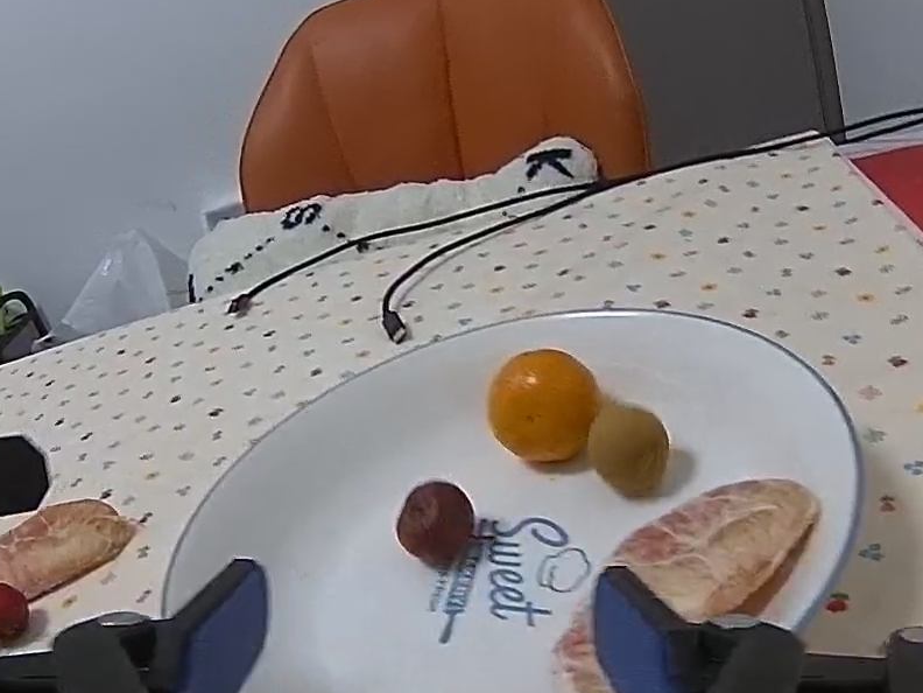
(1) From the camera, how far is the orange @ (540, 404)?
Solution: The depth is 29.1 cm.
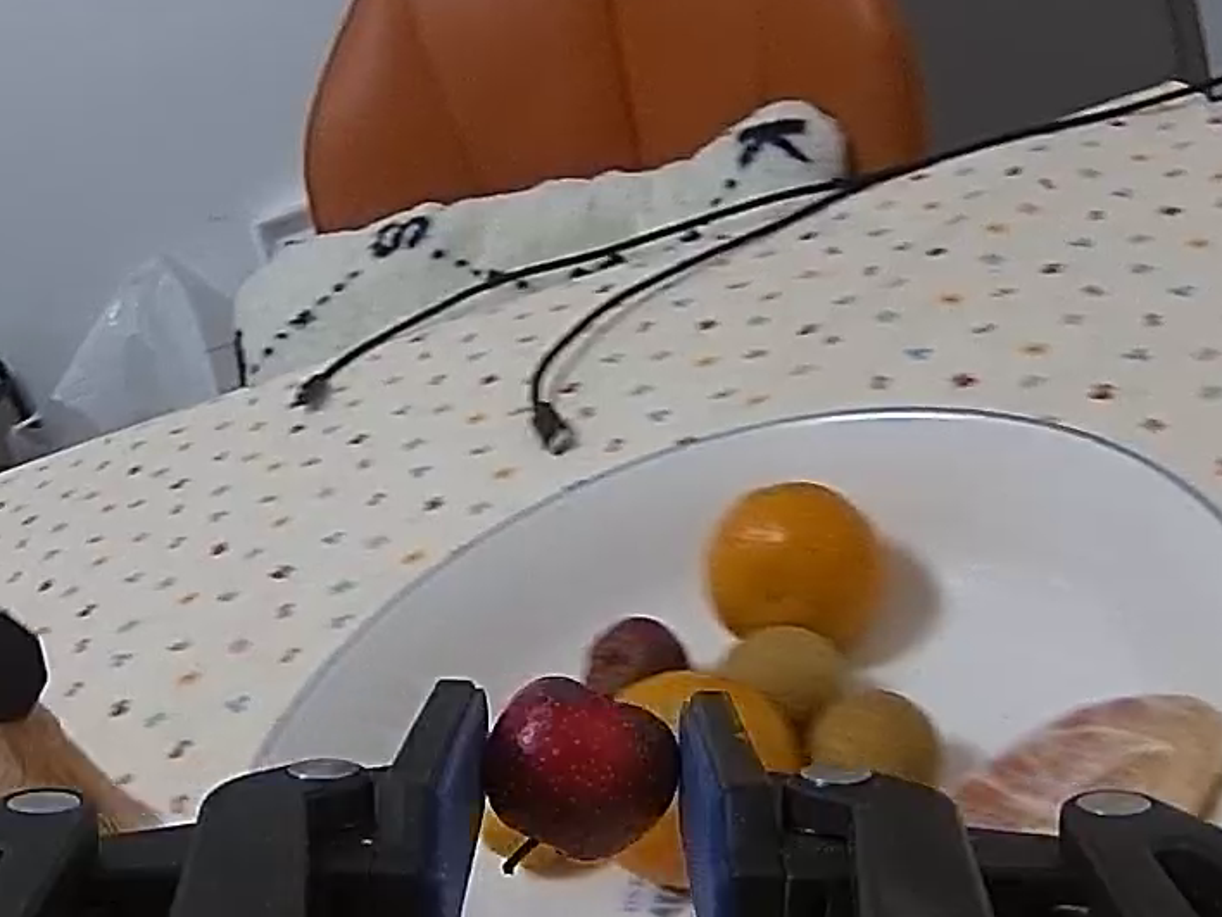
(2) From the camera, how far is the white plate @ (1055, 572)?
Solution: The depth is 26.0 cm.
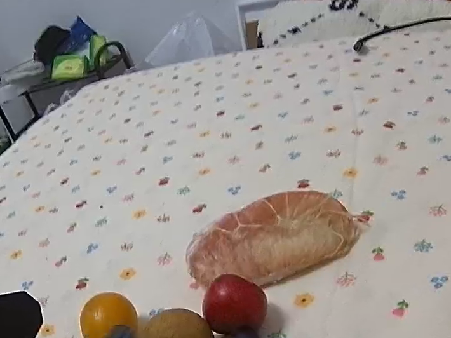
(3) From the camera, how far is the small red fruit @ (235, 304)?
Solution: The depth is 16.7 cm.
